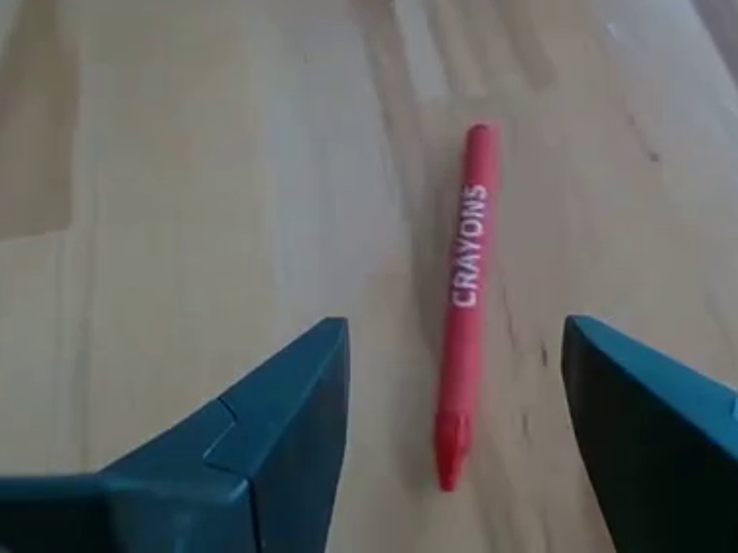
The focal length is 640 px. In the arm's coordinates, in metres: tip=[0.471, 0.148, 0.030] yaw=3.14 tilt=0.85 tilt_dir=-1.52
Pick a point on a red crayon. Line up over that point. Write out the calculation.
Red crayon: at (459, 296)
Going straight down, the gripper lands at: (461, 383)
Offset right in the image: about 0.000 m
Offset up in the image: about 0.020 m
Image right, in the arm's axes = (cos(yaw), sin(yaw)) = (cos(3.14), sin(3.14)) = (-1.000, 0.002)
Image up, in the arm's axes = (-sin(yaw), cos(yaw)) = (-0.002, -1.000)
Move = offset right * image right + offset up * image up = 0.000 * (-1.000, 0.002) + 0.020 * (-0.002, -1.000) = (0.000, -0.020) m
Goal = tip + move = (0.471, 0.148) + (0.000, -0.020) = (0.471, 0.128) m
Distance to move = sqrt(0.000^2 + (-0.020)^2) = 0.02000 m
Lined up before moving (within 0.02 m)? 0.02000 >= 0.02, so no
